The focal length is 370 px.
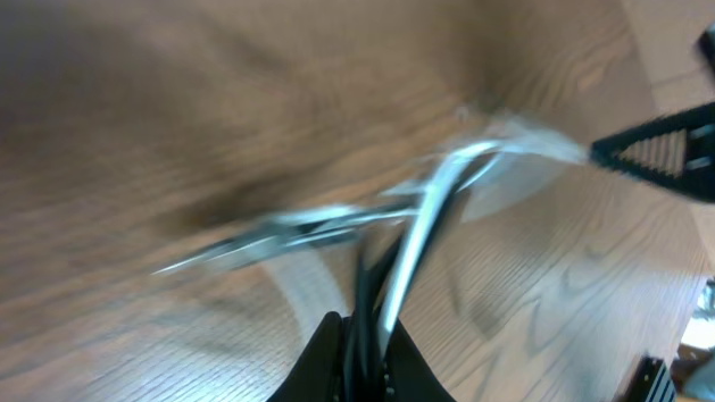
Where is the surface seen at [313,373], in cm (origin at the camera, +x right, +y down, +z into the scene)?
(-0.8, 3.0, 6.5)

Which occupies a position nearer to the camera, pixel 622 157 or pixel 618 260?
pixel 622 157

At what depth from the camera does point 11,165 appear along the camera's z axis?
185 mm

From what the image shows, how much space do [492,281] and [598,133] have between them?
0.33m

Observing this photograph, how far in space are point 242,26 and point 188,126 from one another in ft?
0.28

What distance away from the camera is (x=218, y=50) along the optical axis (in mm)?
249

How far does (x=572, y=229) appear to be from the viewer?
0.46 meters

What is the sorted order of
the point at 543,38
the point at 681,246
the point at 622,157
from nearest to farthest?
the point at 622,157 < the point at 543,38 < the point at 681,246

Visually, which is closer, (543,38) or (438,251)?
(438,251)

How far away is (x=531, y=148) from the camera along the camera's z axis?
434 millimetres

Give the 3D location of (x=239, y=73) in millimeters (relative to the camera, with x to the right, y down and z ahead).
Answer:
(-81, -88, 255)

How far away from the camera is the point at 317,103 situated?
0.28 m

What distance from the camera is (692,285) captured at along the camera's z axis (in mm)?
654

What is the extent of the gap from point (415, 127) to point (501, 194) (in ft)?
0.43

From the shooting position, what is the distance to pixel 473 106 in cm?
38.6

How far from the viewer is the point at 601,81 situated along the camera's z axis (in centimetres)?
56.5

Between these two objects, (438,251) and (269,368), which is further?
(438,251)

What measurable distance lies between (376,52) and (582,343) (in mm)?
412

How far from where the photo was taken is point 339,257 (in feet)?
0.91

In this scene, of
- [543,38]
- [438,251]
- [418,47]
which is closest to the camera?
[438,251]

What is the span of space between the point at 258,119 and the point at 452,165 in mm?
190

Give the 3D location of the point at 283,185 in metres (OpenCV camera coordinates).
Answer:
(-0.052, -0.011, 0.261)

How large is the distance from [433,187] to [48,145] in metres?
0.28
